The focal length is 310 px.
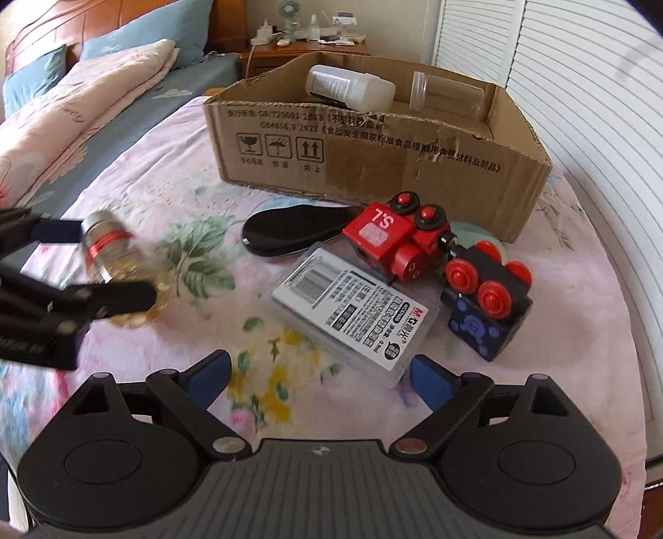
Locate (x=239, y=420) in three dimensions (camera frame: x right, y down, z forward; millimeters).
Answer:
(-39, 67, 137)

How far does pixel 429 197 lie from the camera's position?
198mm

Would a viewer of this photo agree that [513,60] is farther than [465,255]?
Yes

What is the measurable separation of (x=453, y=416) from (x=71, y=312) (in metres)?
0.14

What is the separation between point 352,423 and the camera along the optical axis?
0.14 metres

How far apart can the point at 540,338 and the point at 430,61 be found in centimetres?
148.7

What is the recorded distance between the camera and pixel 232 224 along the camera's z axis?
218 millimetres

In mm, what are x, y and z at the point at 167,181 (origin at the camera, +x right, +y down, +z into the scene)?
(-147, -98, 259)

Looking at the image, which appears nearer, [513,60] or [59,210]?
[59,210]

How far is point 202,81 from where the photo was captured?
741 millimetres

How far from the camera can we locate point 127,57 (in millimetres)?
700

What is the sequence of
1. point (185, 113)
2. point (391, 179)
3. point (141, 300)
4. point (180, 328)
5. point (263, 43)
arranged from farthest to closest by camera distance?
point (263, 43)
point (185, 113)
point (391, 179)
point (180, 328)
point (141, 300)

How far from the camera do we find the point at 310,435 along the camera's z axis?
133mm

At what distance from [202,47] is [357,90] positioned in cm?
103.6

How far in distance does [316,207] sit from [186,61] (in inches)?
43.15

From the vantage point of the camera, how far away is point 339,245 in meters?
0.20

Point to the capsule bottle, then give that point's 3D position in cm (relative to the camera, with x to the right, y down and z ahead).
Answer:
(110,253), at (-11.7, -1.7, 14.4)

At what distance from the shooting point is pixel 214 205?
0.23 metres
